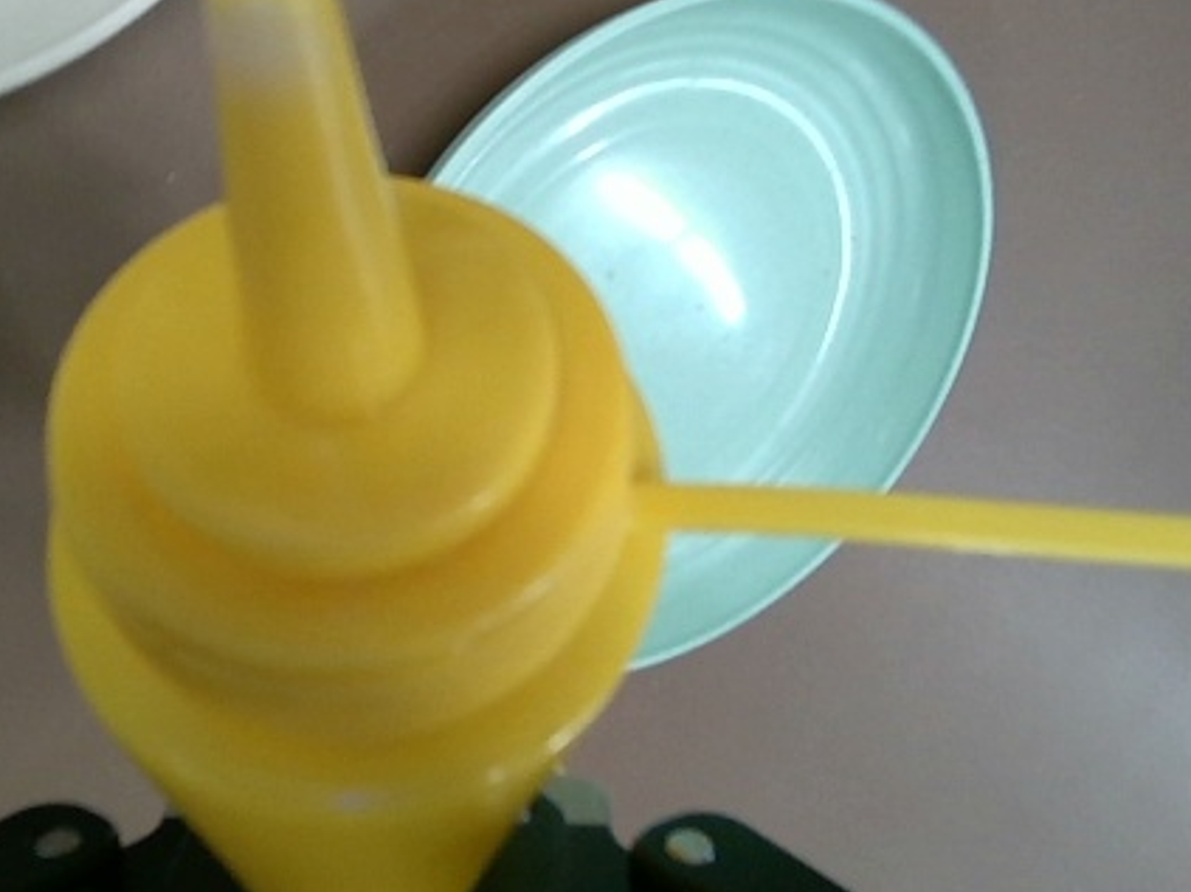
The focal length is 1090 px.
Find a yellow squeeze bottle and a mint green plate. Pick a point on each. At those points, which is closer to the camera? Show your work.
Yellow squeeze bottle: pixel (356, 569), depth ≈ 7.8 cm
Mint green plate: pixel (750, 153), depth ≈ 28.7 cm
Compare the depths: 7.8 < 28.7
Closer to the camera: yellow squeeze bottle
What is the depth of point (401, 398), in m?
0.08
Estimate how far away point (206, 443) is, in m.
0.08
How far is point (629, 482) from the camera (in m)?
0.09
